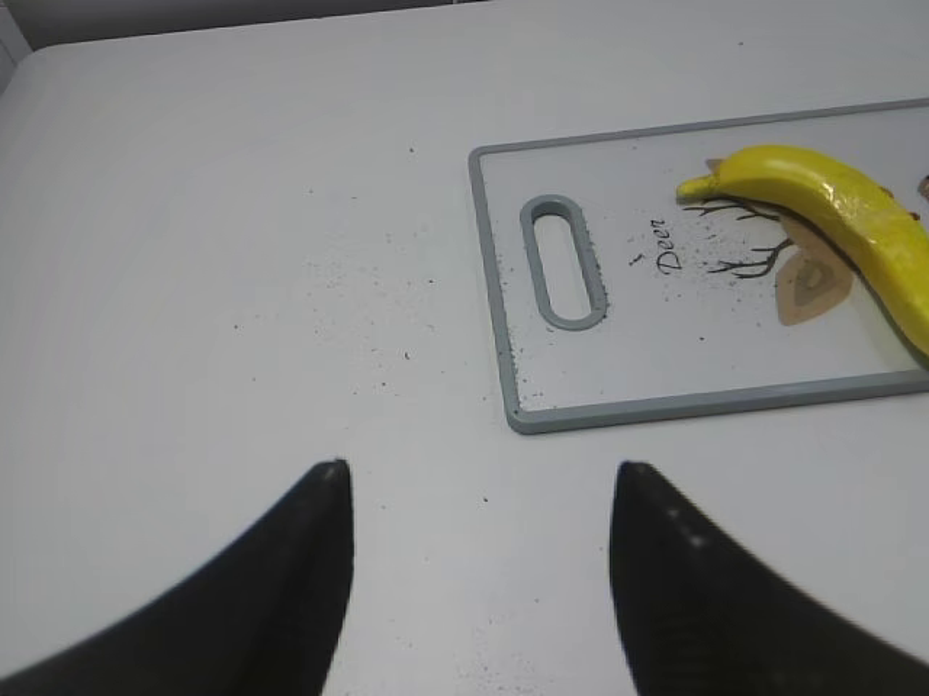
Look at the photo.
| remaining stroke from the jaw tips to the cutting board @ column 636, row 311 | 0.284 meters |
| lateral correction for the cutting board | right: 0.092 meters |
